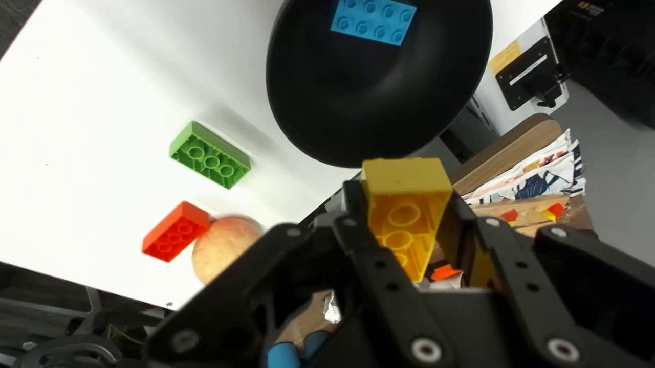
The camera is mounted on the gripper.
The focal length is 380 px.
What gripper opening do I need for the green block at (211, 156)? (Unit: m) approx. 0.04 meters
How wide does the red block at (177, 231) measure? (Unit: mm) approx. 37 millimeters
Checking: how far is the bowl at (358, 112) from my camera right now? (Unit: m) approx. 0.35 meters
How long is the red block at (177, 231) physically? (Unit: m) approx. 0.07 meters
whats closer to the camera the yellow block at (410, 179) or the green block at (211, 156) the yellow block
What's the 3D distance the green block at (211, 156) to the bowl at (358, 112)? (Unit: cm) approx. 14 centimeters
